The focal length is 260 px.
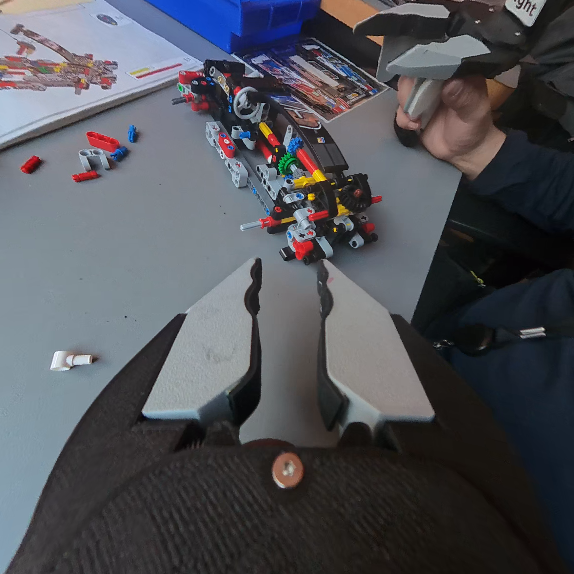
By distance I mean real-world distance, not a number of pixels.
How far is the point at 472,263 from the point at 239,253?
1.329ft

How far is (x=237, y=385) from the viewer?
6.9 cm

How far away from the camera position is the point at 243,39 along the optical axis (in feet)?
1.13

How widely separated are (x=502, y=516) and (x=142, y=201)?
236mm

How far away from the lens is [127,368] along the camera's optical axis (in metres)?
0.07

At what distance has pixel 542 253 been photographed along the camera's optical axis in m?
0.35

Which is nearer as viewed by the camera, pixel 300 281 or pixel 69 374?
pixel 69 374

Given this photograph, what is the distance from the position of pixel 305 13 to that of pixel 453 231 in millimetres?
393

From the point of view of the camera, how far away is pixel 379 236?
0.25 m

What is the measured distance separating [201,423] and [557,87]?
41.66 inches

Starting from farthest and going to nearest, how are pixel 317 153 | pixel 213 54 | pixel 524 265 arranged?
pixel 524 265 > pixel 213 54 > pixel 317 153

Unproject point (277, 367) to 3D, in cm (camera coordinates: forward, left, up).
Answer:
(16.5, 0.6, -5.0)

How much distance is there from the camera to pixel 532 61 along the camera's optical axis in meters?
0.71

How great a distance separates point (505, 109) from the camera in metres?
0.71

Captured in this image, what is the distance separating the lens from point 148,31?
1.022ft

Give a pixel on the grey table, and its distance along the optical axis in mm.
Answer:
[78,260], 166 mm

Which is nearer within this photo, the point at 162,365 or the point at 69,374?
the point at 162,365

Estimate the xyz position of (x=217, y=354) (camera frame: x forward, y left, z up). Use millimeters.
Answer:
(79, 20, -20)
